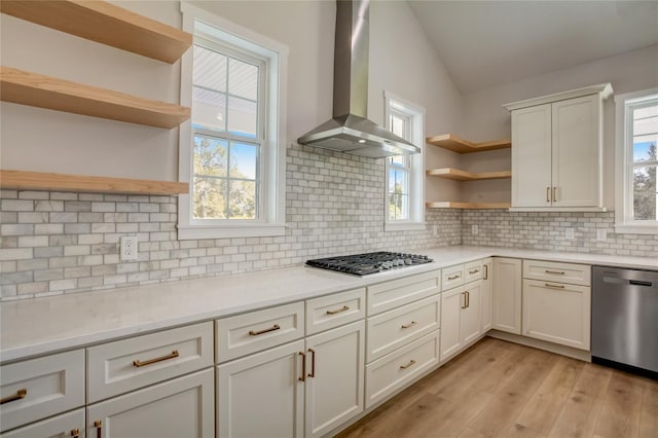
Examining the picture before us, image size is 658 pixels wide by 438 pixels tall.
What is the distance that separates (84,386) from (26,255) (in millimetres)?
762

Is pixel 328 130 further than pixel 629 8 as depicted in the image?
No

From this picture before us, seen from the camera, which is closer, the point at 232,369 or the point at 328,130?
the point at 232,369

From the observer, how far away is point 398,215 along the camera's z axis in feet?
12.1

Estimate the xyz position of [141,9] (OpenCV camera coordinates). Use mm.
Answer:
(-989, -1103, 1768)

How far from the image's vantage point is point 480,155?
4328 millimetres

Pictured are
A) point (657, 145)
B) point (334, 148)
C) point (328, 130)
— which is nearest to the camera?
point (328, 130)

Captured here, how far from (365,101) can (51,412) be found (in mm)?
2618

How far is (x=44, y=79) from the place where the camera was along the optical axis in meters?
1.29

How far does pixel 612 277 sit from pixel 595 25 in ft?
7.72

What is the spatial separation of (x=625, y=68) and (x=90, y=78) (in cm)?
449

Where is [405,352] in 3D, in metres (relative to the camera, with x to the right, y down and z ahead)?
(0.54, 0.94, 2.36)

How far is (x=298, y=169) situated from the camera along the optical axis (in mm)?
2541

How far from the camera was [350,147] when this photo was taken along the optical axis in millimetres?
2654

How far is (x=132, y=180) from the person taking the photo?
1.50 metres

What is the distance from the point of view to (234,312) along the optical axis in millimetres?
1426

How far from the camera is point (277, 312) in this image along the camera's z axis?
1.59 meters

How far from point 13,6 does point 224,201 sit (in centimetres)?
130

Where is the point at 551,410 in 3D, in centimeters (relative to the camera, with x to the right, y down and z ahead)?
(150, 129, 226)

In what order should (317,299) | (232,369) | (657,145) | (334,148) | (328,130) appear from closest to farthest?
(232,369) → (317,299) → (328,130) → (334,148) → (657,145)

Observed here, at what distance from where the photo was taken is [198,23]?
6.63 ft

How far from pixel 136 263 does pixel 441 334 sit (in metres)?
2.28
